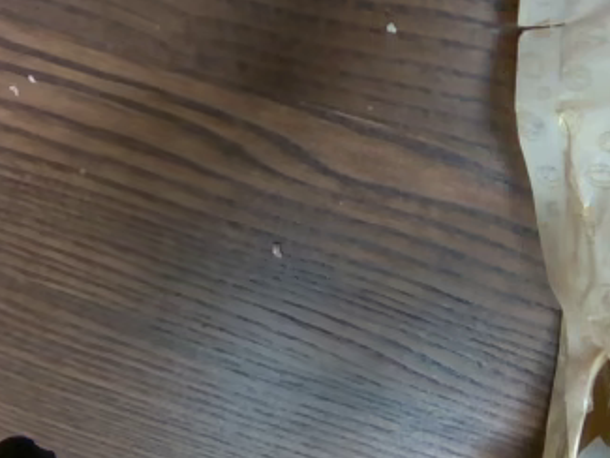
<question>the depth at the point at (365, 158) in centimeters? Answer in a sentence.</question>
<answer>It's roughly 15.2 cm from the lens.</answer>
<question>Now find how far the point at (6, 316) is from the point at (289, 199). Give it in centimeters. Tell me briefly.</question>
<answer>Approximately 9.8 cm.</answer>
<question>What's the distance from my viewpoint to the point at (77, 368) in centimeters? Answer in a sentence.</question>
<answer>The point at (77, 368) sits about 19.1 cm away.</answer>
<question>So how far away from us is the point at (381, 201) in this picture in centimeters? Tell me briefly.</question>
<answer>About 15.4 cm from the camera.</answer>
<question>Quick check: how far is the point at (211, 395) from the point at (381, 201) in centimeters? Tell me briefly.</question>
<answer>Somewhere around 8.0 cm.</answer>
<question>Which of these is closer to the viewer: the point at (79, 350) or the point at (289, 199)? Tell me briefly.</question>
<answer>Looks like the point at (289, 199).</answer>
